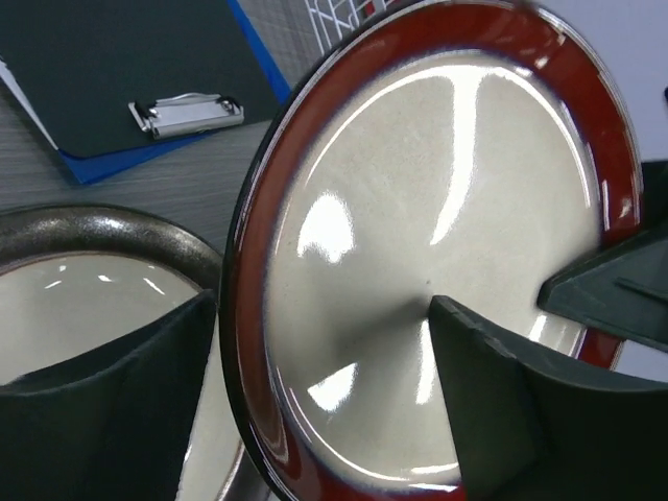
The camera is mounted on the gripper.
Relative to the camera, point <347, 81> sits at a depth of 5 inches.
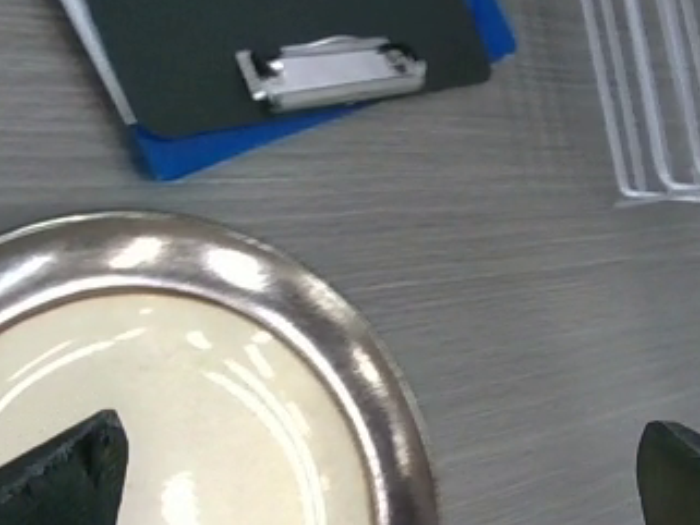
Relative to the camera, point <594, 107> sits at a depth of 20 inches.
